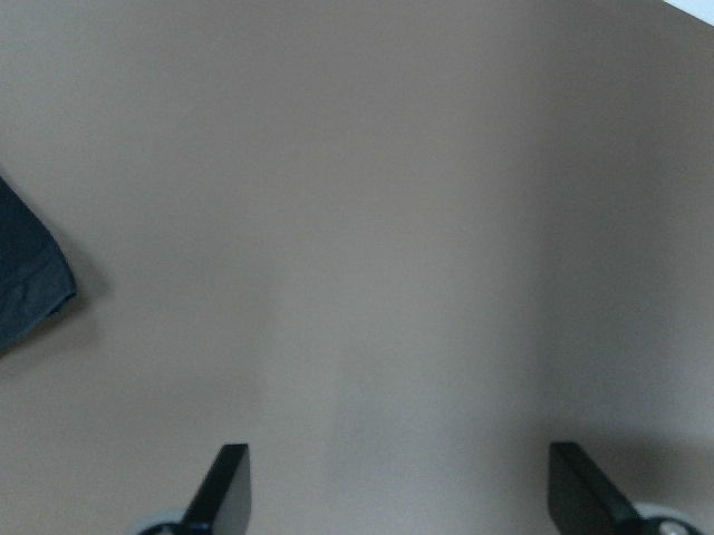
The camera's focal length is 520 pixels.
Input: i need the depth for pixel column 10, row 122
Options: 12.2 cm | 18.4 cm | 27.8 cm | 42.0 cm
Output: 18.4 cm
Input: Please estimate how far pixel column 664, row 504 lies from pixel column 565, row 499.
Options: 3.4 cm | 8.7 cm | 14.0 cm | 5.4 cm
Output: 14.0 cm
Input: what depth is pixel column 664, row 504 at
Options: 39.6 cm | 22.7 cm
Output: 22.7 cm
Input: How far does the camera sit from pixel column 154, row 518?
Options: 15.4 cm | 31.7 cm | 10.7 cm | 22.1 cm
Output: 15.4 cm
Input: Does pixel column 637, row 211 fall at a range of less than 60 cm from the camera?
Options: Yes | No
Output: Yes
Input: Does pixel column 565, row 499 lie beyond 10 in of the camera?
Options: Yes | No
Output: No
